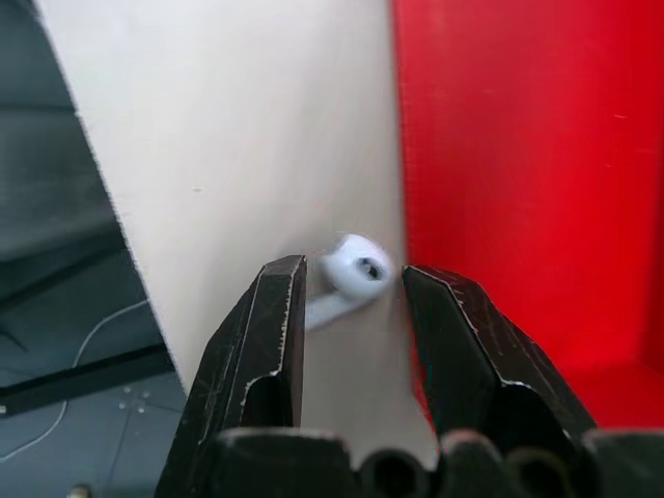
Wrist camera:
* **depth reading for pixel (x=232, y=182):** 10 cm
* **pixel (x=197, y=162) depth (from camera):** 9 cm
* **pixel (x=109, y=169) depth value:** 9 cm
* **distance between pixel (x=300, y=317) and pixel (x=109, y=169):** 6 cm
* **pixel (x=382, y=168) observed depth:** 10 cm
* **viewer distance to pixel (x=445, y=116):** 10 cm
